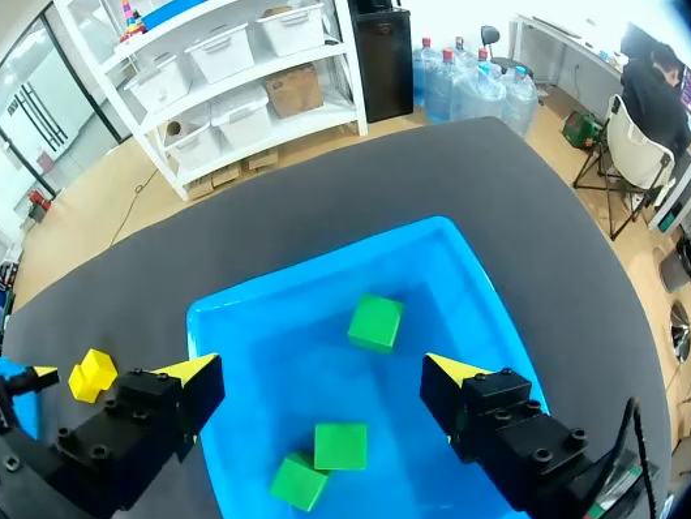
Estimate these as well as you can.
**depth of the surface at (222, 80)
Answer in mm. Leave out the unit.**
984

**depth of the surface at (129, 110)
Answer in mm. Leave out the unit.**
880

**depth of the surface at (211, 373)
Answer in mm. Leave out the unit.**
95

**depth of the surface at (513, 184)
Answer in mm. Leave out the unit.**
251

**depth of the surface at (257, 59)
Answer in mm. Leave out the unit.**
1032

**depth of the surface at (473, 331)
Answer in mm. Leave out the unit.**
148

